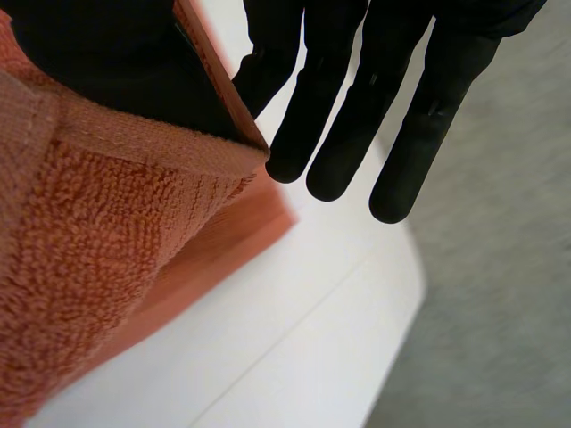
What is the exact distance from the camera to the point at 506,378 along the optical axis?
591 mm

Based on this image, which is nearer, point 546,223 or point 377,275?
point 377,275

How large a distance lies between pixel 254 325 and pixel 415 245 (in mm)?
407

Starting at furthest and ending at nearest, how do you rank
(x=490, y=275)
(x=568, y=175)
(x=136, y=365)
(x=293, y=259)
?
(x=490, y=275) > (x=568, y=175) > (x=293, y=259) > (x=136, y=365)

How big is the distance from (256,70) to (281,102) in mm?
236

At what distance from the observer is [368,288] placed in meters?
0.394

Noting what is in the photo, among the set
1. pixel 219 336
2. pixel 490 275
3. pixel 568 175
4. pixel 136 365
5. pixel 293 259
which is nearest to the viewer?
pixel 136 365

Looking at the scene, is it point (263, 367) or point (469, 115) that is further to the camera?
point (469, 115)

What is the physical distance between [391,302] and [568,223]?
0.962 ft

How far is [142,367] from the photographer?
178 millimetres

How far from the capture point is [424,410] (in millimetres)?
688

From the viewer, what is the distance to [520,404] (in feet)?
1.929

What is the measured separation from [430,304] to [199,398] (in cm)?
53.5

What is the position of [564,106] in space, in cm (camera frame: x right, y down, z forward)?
(37.5, -13.9, 46.3)

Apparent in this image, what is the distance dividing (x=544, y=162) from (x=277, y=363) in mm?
475

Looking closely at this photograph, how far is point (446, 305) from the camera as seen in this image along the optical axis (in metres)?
0.616

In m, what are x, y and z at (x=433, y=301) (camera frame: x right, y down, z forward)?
(0.269, 0.162, 0.624)

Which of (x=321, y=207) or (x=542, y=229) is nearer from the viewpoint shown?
(x=321, y=207)

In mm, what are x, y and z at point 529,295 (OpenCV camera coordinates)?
(384, 131, 540)

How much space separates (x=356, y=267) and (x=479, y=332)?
0.361 metres

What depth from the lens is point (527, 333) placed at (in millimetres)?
555

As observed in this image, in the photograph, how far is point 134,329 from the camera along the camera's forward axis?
0.589ft

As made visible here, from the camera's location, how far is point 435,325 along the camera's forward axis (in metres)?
0.634
